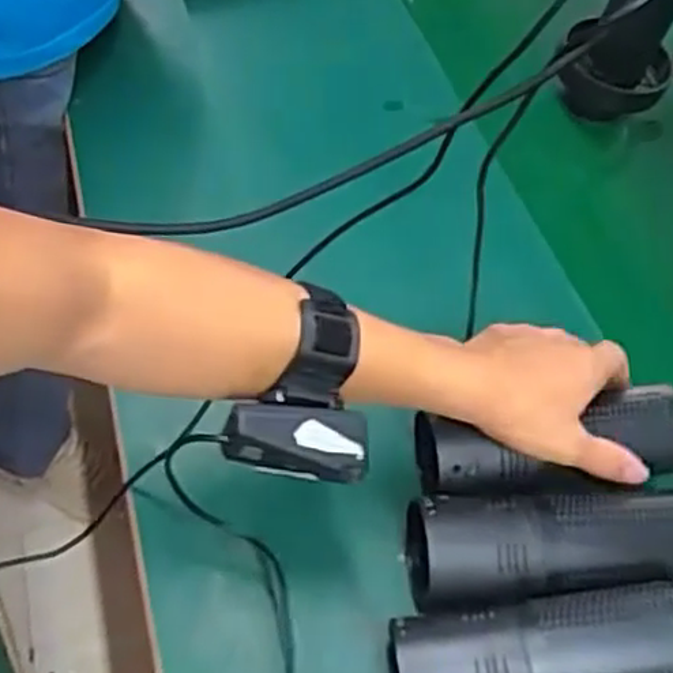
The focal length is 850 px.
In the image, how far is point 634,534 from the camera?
0.522 meters

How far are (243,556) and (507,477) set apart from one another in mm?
167

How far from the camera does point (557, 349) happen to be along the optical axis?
1.753 feet

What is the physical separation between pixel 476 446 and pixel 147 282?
0.790 feet

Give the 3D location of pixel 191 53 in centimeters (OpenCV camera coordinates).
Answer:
(-14.9, -28.9, 82.5)

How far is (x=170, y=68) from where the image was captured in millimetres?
826

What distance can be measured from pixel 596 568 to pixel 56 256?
34.6cm

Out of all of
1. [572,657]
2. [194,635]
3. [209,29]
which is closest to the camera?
[572,657]

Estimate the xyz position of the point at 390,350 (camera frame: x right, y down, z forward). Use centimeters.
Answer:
(2.8, 0.4, 46.8)

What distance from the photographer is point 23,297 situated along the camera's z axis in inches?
12.19

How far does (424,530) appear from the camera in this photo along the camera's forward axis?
0.521 m

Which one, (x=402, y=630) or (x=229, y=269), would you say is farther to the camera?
(x=402, y=630)

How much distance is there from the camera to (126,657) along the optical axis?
3.969 ft

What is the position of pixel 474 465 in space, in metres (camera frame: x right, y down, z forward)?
(0.081, 0.071, 0.540)

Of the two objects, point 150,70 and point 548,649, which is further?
point 150,70

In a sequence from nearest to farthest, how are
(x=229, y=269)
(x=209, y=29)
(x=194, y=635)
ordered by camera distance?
(x=229, y=269) → (x=194, y=635) → (x=209, y=29)

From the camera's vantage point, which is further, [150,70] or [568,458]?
[150,70]

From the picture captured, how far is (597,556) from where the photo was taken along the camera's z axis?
518 mm

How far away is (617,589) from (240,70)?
0.570 m

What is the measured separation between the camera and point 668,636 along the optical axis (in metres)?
0.492

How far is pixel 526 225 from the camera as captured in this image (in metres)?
0.755

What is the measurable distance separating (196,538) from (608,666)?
239 millimetres

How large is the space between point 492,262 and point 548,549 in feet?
1.024
